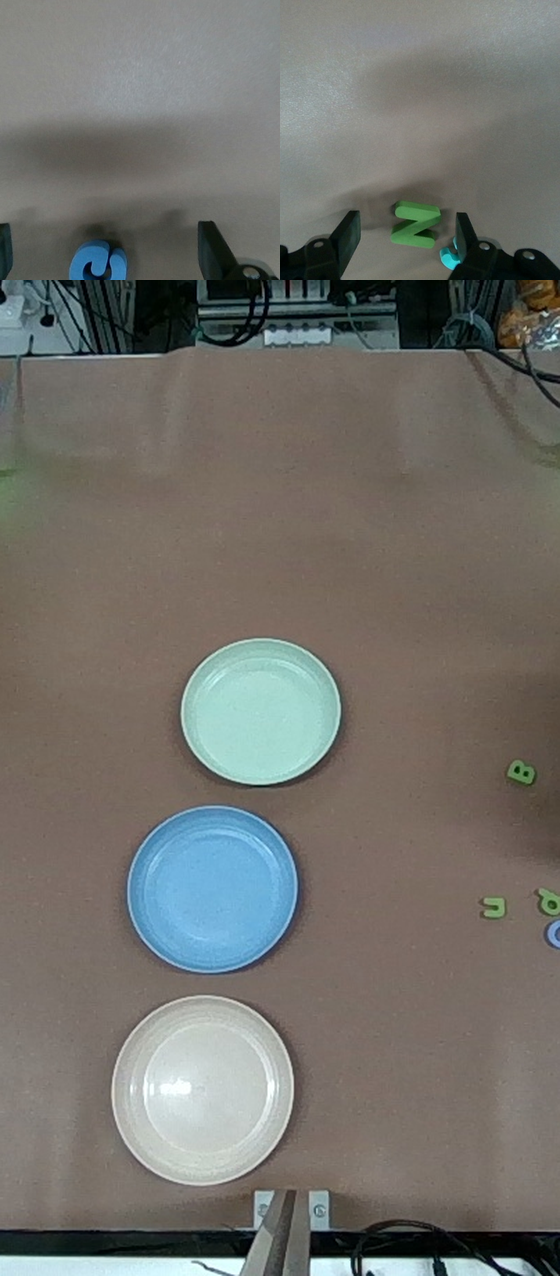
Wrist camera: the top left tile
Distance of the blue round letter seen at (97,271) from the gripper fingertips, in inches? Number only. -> 0.9
